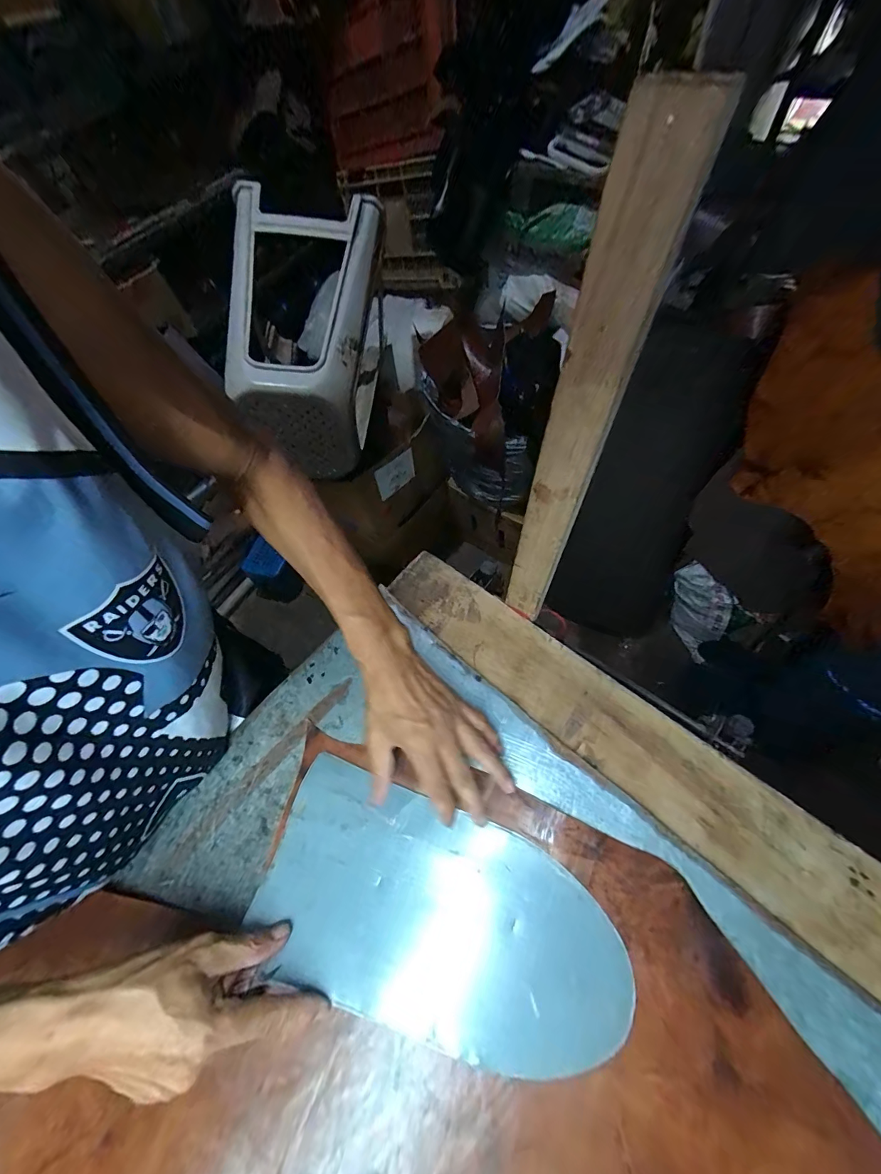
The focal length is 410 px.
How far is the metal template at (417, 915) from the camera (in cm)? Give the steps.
Opposite edges: (273, 855), (635, 1009)
Actual size: about 33.0 cm
Apparent size = sqrt((635 - 273)^2 + (1009 - 855)^2) = 393 px
Depth = focal length * actual size / apparent size = 410 * 33.0 / 393 = 34.4 cm
